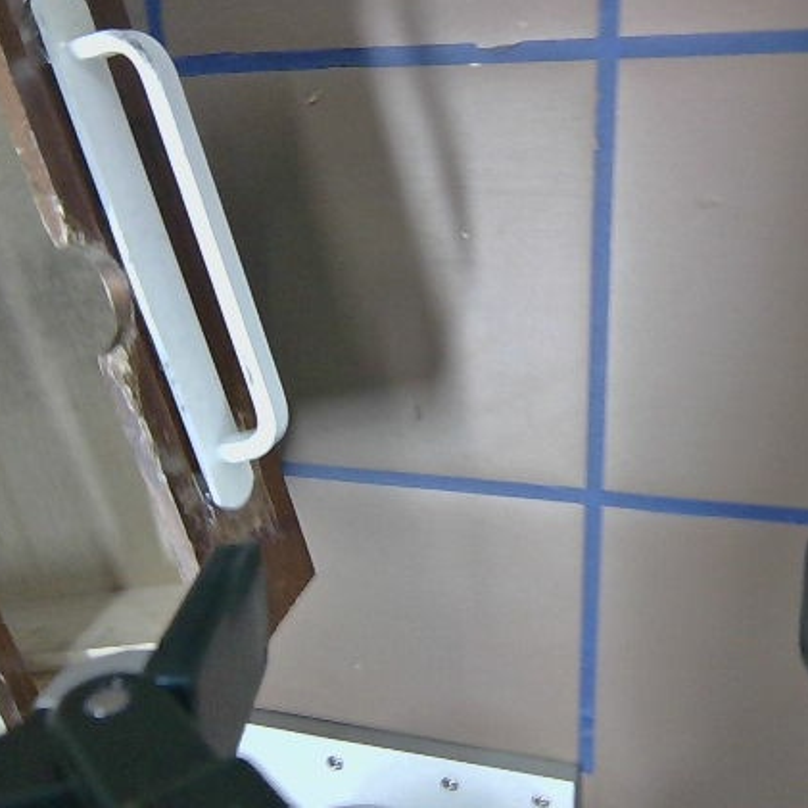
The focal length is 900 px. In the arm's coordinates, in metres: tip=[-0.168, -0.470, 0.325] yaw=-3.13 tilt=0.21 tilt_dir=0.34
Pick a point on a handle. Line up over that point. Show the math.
Handle: at (173, 254)
Spot straight below the gripper: (625, 257)
Error right in the image: about -0.149 m
Error up in the image: about 0.028 m
Image right, in the arm's axes = (cos(yaw), sin(yaw)) = (cos(-3.13), sin(-3.13)) = (-1.000, -0.012)
Image up, in the arm's axes = (-sin(yaw), cos(yaw)) = (0.012, -1.000)
Move = error right * image right + error up * image up = -0.149 * (-1.000, -0.012) + 0.028 * (0.012, -1.000) = (0.149, -0.026) m
Target = tip + move = (-0.168, -0.470) + (0.149, -0.026) = (-0.019, -0.496) m
Length of the move = sqrt(0.149^2 + (-0.026)^2) = 0.151 m
Lined up already (within 0.02 m)? 0.151 >= 0.02, so no
